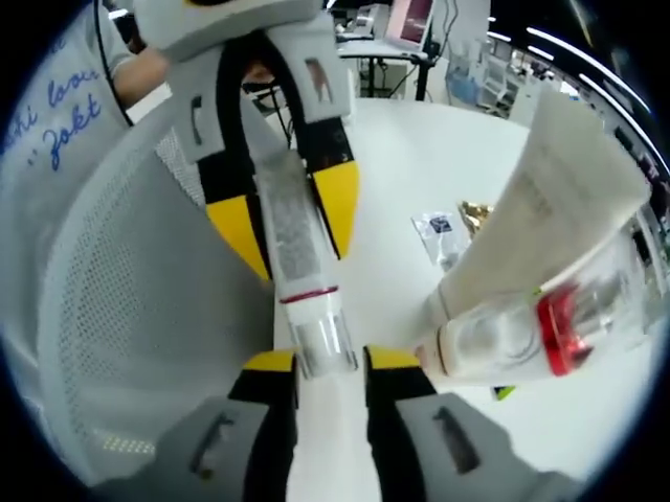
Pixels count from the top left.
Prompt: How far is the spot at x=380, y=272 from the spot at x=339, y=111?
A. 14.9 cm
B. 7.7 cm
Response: A

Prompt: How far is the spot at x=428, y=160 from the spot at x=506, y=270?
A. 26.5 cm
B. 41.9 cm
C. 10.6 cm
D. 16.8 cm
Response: A

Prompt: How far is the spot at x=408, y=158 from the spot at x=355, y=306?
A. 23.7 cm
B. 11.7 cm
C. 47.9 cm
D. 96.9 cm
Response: A

